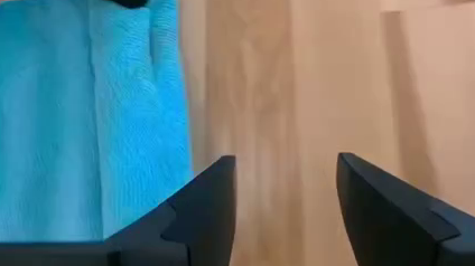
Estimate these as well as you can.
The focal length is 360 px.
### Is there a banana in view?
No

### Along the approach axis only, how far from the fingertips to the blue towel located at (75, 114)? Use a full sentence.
The approach depth from the fingertips to the blue towel located at (75, 114) is about 79 mm.

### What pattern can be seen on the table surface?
It has a wood grain pattern in light brown tones.

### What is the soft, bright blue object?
A towel

